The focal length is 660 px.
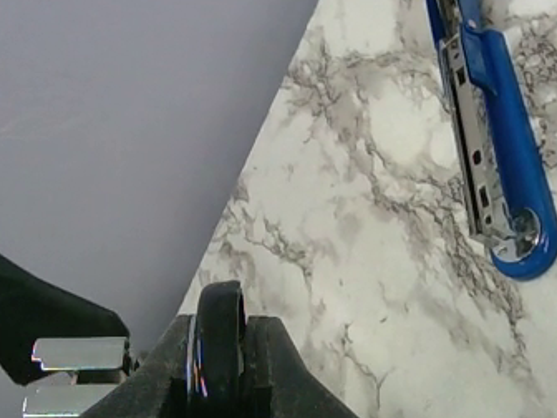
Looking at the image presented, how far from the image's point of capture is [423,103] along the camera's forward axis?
1.409 feet

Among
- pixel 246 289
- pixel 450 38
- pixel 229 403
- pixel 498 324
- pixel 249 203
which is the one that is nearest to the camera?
pixel 229 403

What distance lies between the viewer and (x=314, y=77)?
22.20 inches

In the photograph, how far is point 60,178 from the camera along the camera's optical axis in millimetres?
609

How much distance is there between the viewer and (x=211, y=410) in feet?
0.323

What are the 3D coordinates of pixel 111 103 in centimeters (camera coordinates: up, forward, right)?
(9.6, 60.1, -15.3)

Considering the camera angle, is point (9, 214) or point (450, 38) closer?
point (450, 38)

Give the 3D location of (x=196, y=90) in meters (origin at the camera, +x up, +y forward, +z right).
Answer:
(0.112, 0.625, -0.078)

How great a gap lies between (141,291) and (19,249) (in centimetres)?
13.3

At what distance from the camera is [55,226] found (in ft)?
2.048

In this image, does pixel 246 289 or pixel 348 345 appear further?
pixel 246 289

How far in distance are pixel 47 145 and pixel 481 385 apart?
0.438 meters

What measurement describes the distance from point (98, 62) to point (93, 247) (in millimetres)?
182

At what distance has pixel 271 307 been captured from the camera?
51.5 centimetres

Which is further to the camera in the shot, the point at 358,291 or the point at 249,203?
the point at 249,203

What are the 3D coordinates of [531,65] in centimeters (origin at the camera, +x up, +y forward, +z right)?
(7.7, 36.1, 13.6)

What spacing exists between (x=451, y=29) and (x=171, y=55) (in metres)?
0.298

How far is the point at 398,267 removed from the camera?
1.321 ft

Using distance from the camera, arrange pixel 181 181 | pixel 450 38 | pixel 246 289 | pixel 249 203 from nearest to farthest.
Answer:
pixel 450 38
pixel 246 289
pixel 249 203
pixel 181 181

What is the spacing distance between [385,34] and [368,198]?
13.0 cm

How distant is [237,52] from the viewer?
0.627 metres

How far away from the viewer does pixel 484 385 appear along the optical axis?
32.3 centimetres

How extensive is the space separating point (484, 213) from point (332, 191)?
179 mm
